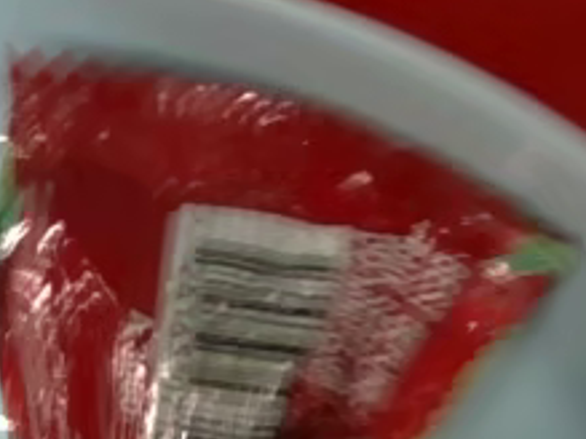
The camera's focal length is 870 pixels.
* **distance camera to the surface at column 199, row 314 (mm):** 89
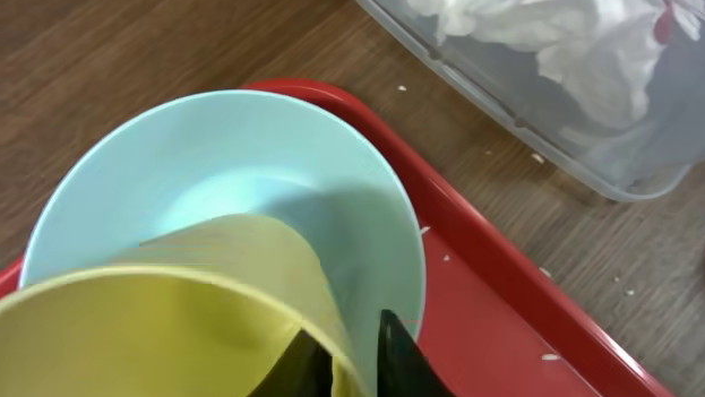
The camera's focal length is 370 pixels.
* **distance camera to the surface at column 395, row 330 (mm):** 78
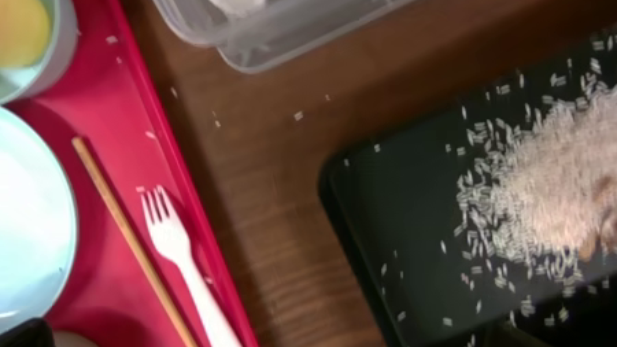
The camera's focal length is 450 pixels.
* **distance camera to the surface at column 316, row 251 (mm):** 317
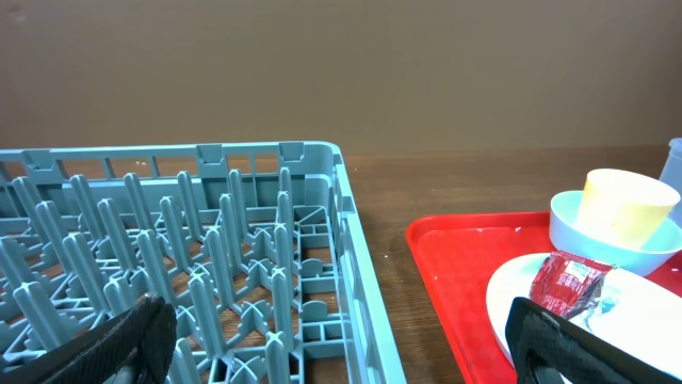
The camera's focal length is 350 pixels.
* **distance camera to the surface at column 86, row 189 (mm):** 363
